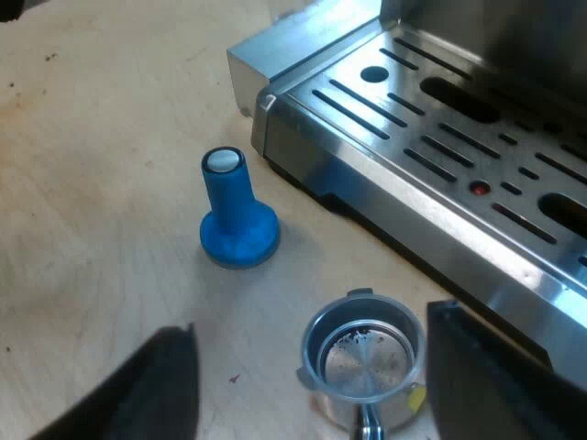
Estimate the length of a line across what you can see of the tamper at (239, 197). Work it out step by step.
True size: about 7.4 cm
Endpoints: (239, 149), (239, 267)
Size in the image = 267 - 149 = 118 px
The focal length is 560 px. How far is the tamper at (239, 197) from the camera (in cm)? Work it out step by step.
Distance = focal length * true size / size in the image = 560 * 7.4 / 118 = 35.1 cm
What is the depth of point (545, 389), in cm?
8.1
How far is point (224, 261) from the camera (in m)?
0.345
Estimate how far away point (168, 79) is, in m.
0.486
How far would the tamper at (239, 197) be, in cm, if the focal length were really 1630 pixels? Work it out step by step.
Distance = focal length * true size / size in the image = 1630 * 7.4 / 118 = 102.2 cm
